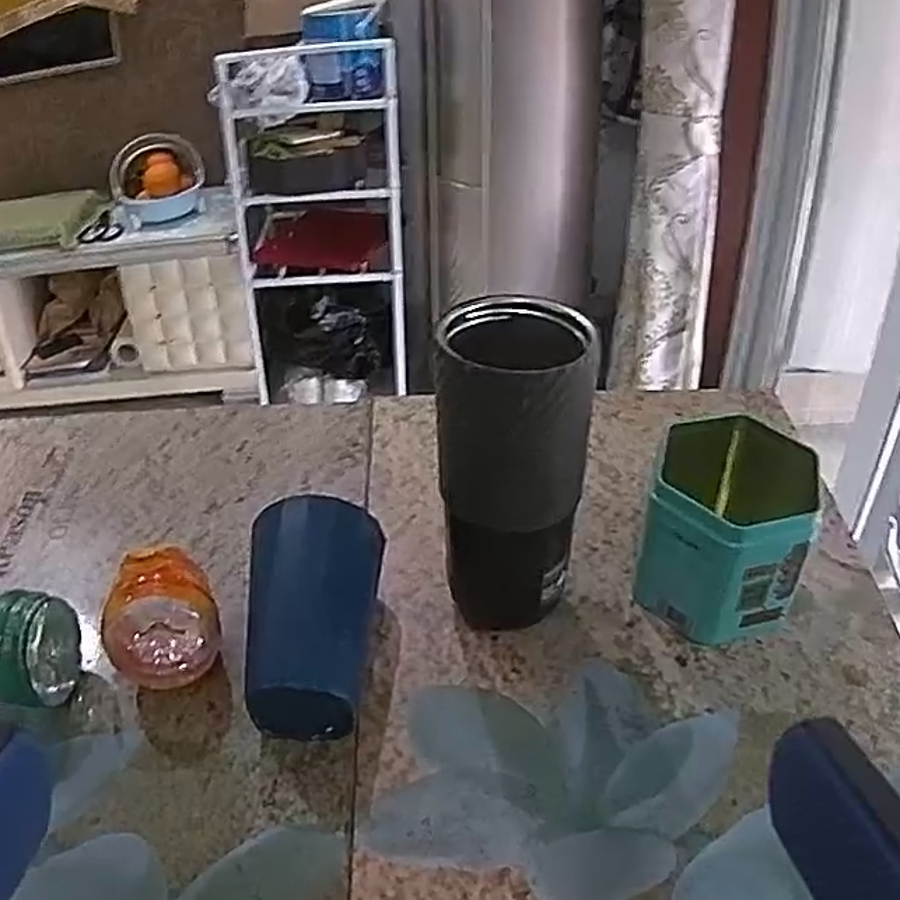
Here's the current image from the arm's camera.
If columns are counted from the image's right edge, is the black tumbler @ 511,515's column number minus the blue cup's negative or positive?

negative

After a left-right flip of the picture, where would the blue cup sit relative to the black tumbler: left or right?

right

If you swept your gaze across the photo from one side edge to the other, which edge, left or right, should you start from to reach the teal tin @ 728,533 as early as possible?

right

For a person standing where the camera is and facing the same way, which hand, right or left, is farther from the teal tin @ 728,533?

left

